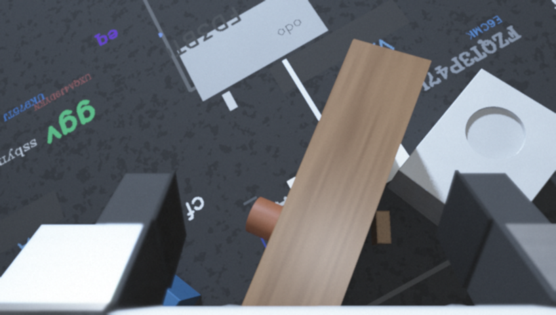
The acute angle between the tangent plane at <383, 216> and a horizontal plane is 0 deg.
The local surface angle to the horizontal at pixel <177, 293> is 89 deg.
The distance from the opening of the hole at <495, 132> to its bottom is 0.004 metres.
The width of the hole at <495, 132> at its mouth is 0.039 metres.
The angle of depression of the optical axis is 73 deg.
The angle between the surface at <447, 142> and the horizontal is 0 deg.
